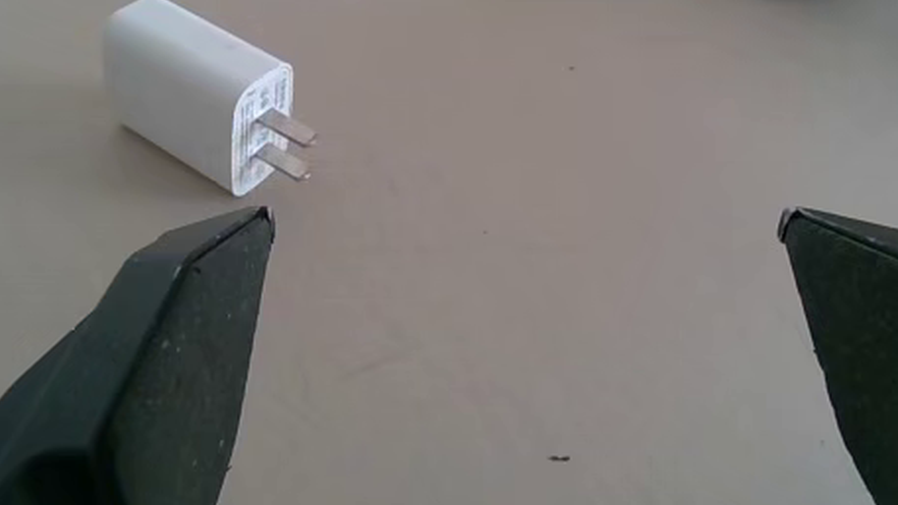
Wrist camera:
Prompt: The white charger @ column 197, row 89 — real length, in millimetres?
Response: about 57 mm

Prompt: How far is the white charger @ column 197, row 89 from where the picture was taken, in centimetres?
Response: about 20.4 cm

